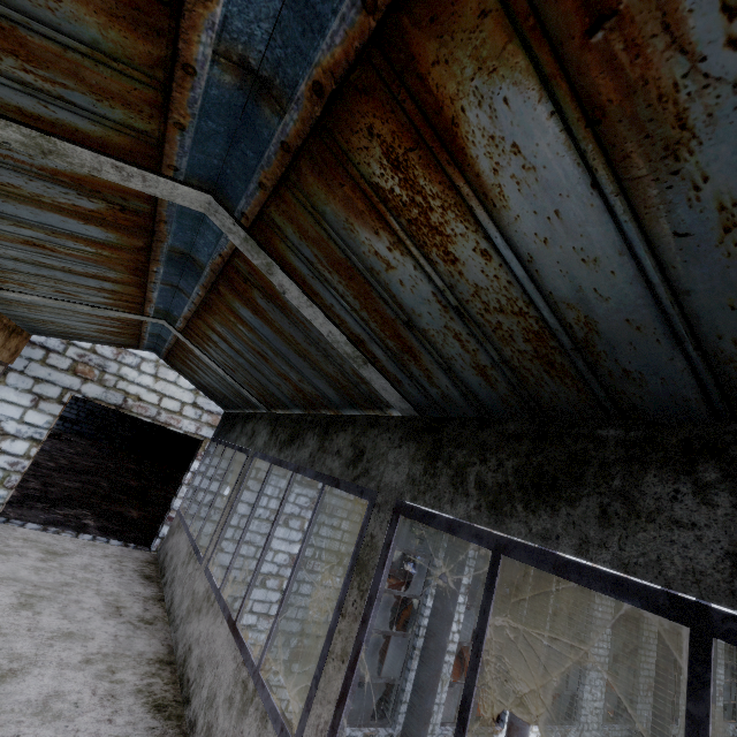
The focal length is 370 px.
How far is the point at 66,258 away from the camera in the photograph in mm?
2914

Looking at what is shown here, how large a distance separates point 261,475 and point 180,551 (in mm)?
2505

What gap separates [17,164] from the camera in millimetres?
1798

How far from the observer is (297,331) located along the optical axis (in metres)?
2.63

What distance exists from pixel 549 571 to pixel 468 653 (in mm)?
17813

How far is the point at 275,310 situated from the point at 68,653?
401cm

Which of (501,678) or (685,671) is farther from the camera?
(685,671)

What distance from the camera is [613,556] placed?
131 centimetres

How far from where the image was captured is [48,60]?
1243 mm

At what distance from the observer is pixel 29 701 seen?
2.89 meters

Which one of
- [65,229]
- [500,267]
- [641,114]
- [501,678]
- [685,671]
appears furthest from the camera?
[685,671]

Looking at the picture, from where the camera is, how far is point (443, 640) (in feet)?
29.1

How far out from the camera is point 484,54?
2.83ft

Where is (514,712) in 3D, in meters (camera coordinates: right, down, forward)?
(4.10, 9.66, 10.36)

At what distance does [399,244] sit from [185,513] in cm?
688

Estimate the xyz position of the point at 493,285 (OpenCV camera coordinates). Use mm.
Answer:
(458, -306, 1352)

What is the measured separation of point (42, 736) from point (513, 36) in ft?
15.3

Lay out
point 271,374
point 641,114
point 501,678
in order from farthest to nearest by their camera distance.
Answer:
1. point 501,678
2. point 271,374
3. point 641,114

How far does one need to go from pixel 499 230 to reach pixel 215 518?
26.8 feet

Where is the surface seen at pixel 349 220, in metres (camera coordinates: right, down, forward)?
(-0.08, -0.61, 1.51)

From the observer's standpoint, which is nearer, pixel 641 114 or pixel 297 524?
pixel 641 114

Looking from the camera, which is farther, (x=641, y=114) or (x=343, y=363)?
(x=343, y=363)

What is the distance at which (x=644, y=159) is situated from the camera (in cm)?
84
